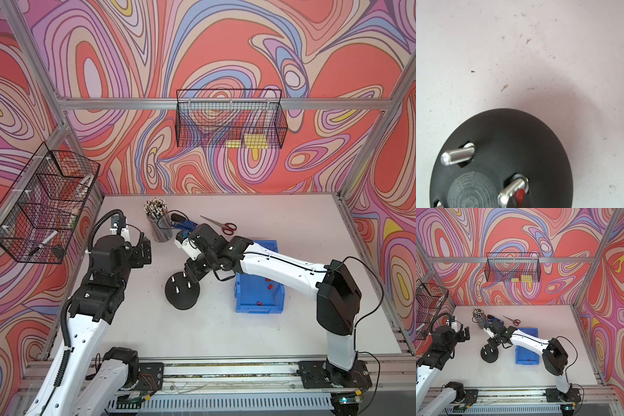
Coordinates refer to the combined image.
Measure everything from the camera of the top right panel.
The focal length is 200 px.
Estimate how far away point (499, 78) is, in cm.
26.0
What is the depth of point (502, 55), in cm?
26.4
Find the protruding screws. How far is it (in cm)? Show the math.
Pixel: (457, 155)
Edge pixels: (441, 161), (475, 149)
Span in pixels = sqrt((475 - 441)^2 + (161 - 149)^2) = 36 px
Actual span ≈ 2.3 cm
Distance from the camera = focal length * actual span / span in pixels = 200 * 2.3 / 36 = 12.8 cm
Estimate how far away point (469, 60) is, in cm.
27.5
